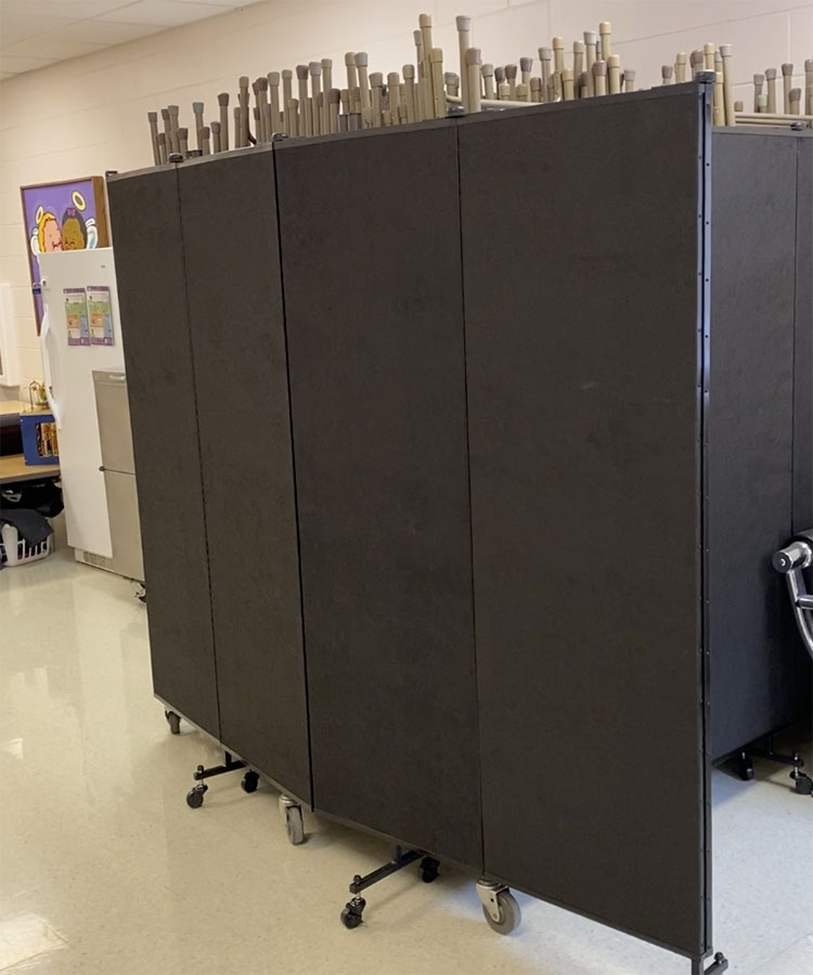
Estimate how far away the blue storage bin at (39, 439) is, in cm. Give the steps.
Opposite edges: (39, 413), (39, 465)
True span ≈ 30.7 cm
Apparent span = 465 − 413 = 52 px
Focal length ≈ 1130 px
Distance = focal length × true span / apparent span = 1130 × 30.7 / 52 = 667.1 cm
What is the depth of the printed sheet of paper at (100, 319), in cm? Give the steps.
Opposite edges: (98, 286), (102, 345)
True span ≈ 30.8 cm
Apparent span = √((102 − 98)² + (345 − 286)²) = 59 px
Distance = focal length × true span / apparent span = 1130 × 30.8 / 59 = 589.9 cm
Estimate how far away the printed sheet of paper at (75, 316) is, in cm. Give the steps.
Opposite edges: (74, 288), (79, 346)
True span ≈ 31.0 cm
Apparent span = √((79 − 74)² + (346 − 288)²) = 58 px
Distance = focal length × true span / apparent span = 1130 × 31.0 / 58 = 604.0 cm
